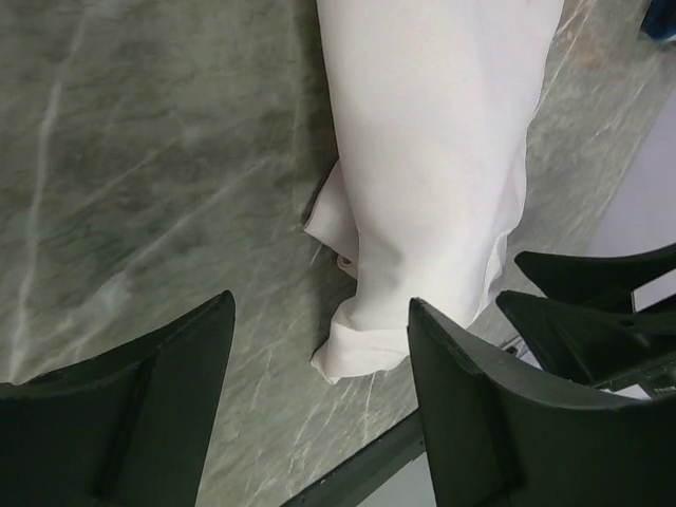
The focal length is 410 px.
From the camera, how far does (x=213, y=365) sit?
4.94 inches

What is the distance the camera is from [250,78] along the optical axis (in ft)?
0.49

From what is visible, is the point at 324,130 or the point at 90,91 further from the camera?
the point at 324,130

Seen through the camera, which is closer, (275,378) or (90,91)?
(90,91)

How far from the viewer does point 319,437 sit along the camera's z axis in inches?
13.30

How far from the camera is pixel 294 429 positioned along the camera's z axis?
30.2 cm

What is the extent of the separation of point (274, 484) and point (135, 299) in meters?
0.23

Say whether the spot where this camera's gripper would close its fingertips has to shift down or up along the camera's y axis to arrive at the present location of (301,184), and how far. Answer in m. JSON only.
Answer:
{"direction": "up", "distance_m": 0.051}

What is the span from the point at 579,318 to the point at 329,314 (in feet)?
0.54

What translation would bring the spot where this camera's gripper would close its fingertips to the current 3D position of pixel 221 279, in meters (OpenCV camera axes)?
(-0.046, -0.007, 0.038)

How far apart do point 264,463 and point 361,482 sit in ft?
0.66

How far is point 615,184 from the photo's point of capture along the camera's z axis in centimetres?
59.3

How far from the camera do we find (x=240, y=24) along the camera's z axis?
5.45 inches

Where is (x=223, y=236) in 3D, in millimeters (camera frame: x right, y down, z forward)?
(-48, -9, 176)

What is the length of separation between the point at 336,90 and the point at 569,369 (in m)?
0.25

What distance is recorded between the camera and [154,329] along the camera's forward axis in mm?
176

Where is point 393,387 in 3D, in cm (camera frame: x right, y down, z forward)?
(5.4, 12.4, 39.2)

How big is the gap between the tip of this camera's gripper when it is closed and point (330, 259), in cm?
8.5

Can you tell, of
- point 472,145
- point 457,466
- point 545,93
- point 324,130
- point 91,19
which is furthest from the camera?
point 545,93

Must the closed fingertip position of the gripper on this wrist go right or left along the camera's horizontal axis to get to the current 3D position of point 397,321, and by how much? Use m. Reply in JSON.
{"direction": "right", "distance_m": 0.035}

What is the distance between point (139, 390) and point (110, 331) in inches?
3.82

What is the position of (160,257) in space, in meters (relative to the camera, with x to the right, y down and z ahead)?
(-0.069, 0.000, 0.161)

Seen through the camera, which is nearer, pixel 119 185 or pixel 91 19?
pixel 91 19

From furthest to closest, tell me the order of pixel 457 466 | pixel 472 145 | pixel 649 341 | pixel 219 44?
pixel 649 341 → pixel 472 145 → pixel 219 44 → pixel 457 466

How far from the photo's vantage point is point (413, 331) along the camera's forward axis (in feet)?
0.46

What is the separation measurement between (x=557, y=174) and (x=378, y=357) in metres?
0.29

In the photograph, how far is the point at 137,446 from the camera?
79 mm
